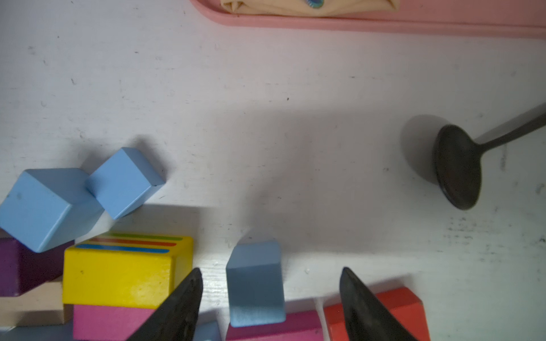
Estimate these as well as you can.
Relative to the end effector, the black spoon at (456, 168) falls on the right.
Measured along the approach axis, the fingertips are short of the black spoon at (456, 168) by 4.6 centimeters.
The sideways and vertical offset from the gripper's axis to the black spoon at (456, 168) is 11.5 centimeters right and 3.5 centimeters up.
